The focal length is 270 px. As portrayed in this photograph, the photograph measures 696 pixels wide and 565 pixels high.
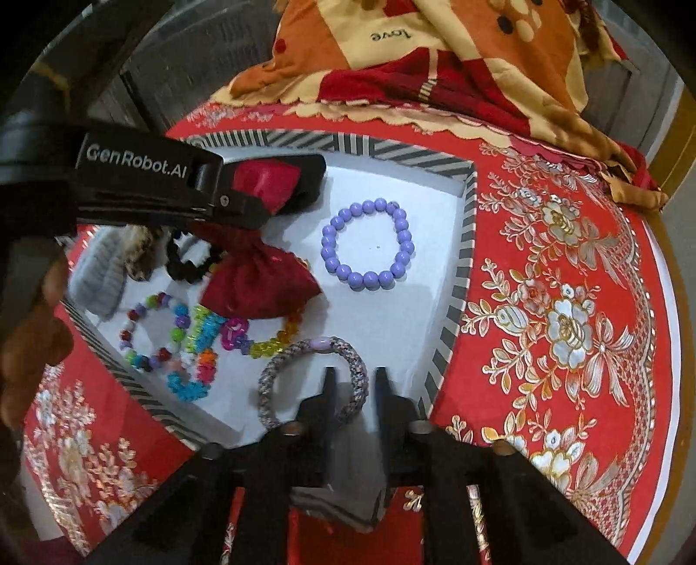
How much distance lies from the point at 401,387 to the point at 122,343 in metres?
0.213

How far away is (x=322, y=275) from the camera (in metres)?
0.169

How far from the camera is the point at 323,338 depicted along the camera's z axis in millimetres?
147

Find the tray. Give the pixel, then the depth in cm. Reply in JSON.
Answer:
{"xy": [461, 244], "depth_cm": 14.8}

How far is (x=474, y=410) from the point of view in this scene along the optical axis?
0.433ft

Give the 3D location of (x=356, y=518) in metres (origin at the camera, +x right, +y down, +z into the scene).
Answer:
(0.002, 0.090, 0.089)

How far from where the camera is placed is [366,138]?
0.174 m

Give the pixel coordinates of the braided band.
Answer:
[313,378]

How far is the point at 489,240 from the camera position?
0.175 m

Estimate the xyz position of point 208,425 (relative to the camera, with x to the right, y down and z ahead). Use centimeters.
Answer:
(-8.7, 7.1, 13.6)

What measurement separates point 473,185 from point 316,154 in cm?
12.0

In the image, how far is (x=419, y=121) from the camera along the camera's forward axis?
243mm

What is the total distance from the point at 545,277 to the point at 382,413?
0.162 metres

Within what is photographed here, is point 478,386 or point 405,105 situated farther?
point 405,105

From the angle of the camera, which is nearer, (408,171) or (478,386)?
(478,386)

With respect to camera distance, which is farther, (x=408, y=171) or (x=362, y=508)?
(x=408, y=171)

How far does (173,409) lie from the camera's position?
13.1 cm

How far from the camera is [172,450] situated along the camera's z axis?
0.131 m

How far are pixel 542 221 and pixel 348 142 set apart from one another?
17.7 cm
